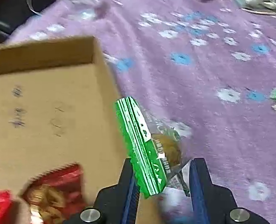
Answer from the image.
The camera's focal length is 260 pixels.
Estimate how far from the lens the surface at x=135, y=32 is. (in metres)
Around 0.367 m.
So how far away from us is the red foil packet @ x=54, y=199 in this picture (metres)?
Around 0.145 m.
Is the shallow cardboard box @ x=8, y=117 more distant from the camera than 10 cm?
Yep.
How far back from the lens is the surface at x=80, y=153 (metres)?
Around 0.215 m.
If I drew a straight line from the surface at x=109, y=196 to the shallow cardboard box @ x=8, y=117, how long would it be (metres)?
Around 0.194 m.
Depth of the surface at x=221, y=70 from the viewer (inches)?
Around 12.2 in.
